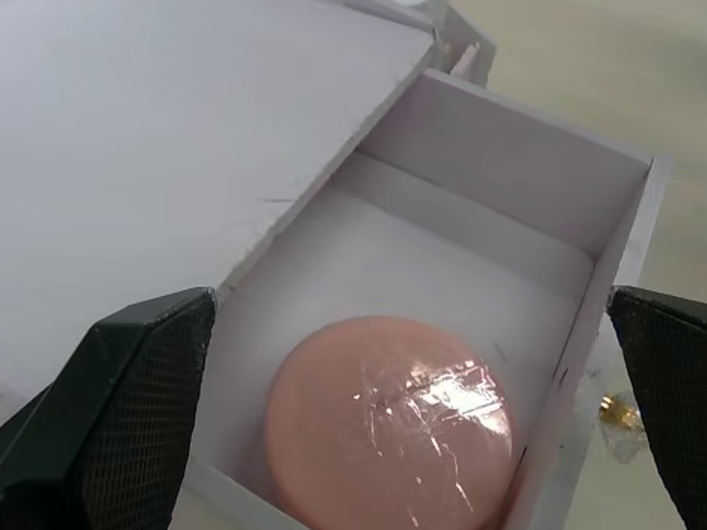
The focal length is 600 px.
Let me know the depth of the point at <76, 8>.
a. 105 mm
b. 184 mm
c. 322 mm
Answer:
b
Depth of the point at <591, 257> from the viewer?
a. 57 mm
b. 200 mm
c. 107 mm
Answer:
b
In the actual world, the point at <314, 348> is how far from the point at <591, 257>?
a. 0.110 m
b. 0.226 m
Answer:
a
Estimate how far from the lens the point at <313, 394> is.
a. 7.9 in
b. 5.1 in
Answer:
b
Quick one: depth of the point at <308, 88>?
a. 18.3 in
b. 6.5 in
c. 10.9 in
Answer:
b
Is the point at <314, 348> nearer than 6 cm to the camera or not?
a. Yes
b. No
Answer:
b
